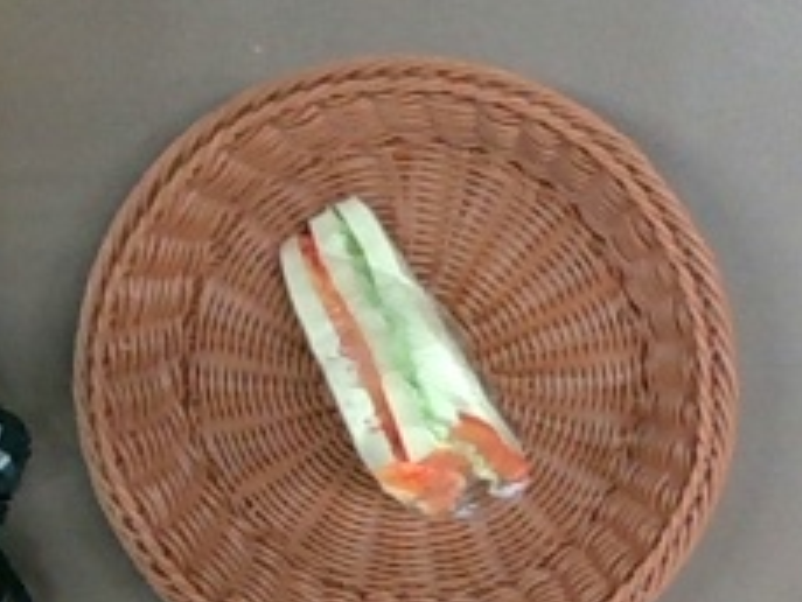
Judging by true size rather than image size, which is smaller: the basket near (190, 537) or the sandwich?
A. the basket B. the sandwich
B.

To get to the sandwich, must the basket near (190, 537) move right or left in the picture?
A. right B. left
A.

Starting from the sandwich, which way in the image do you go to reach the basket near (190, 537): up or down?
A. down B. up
A.

